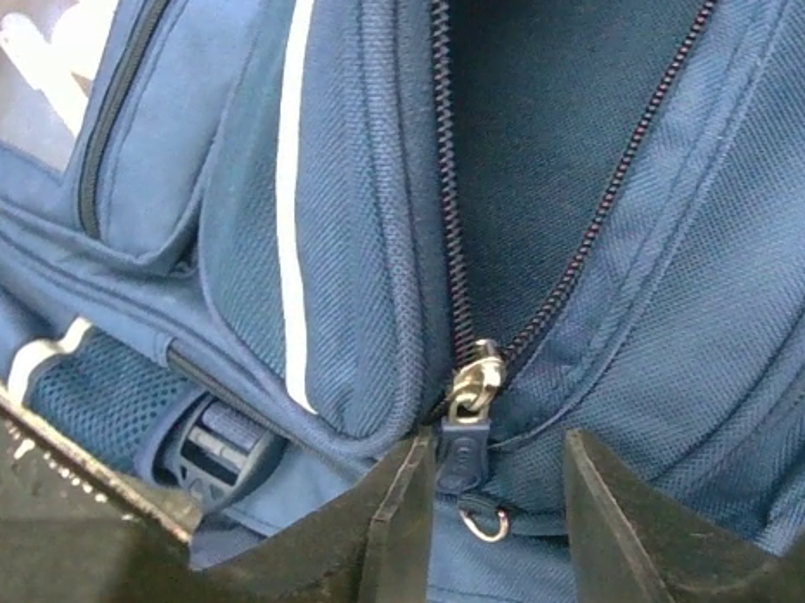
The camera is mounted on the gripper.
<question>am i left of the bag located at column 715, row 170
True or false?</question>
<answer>True</answer>
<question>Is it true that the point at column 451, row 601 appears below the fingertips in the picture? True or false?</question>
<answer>True</answer>
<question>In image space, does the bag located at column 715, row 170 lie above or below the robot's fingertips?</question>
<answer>Above</answer>
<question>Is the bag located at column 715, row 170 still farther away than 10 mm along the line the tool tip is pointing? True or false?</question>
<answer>True</answer>
